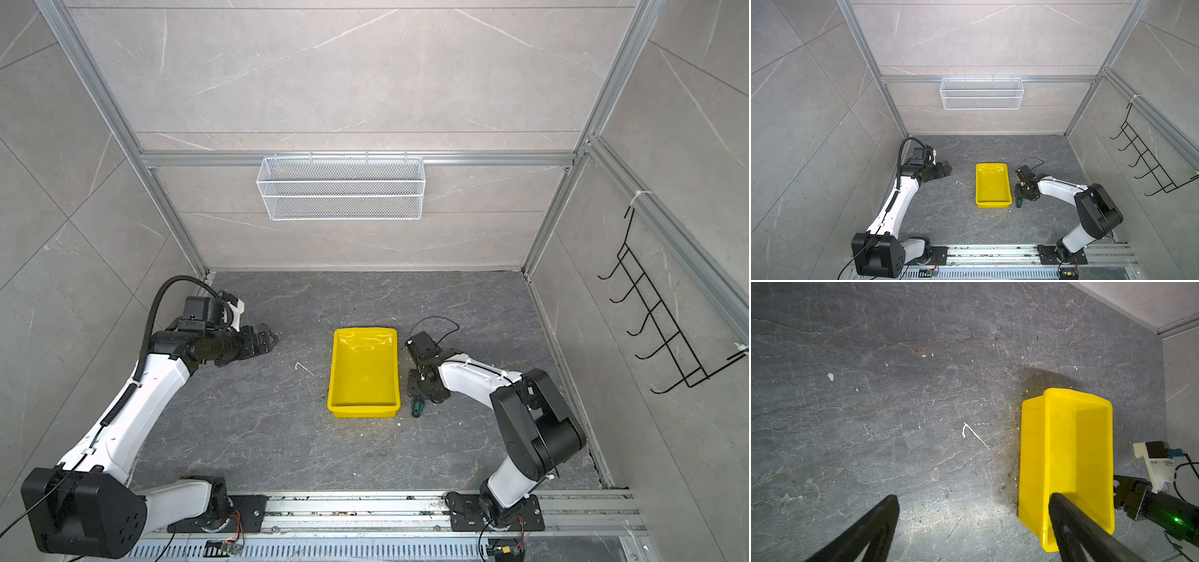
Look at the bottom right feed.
> Distance the end effector must still advance to draw level with the bin seen at (1091, 452)?
Options: 8.2 inches | 3.8 inches
8.2 inches
> left or right of the gripper, the bin seen at (1091, 452)?
Options: right | left
right
